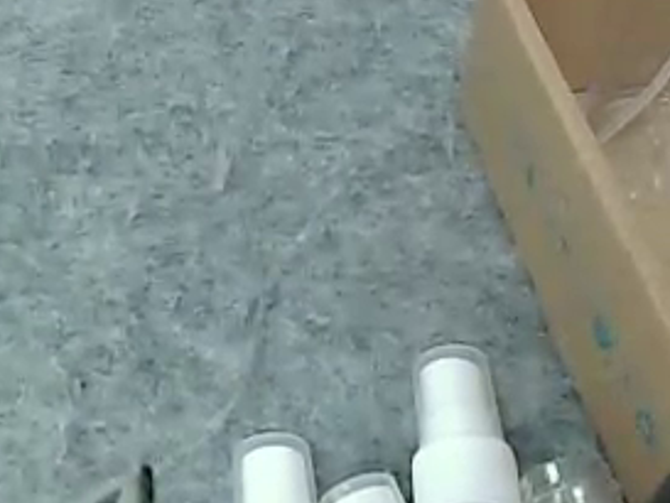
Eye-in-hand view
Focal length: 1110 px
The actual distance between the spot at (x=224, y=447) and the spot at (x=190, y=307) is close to 1.9 inches.
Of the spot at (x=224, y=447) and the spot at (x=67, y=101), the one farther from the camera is the spot at (x=67, y=101).
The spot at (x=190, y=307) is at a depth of 12.7 inches.
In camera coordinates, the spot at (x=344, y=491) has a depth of 10.5 inches.
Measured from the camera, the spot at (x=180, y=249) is 13.2 inches away.
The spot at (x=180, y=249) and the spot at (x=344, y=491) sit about 4.1 inches from each other.
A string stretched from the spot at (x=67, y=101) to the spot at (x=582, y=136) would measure 6.9 inches.
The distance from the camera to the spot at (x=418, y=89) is 14.9 inches.
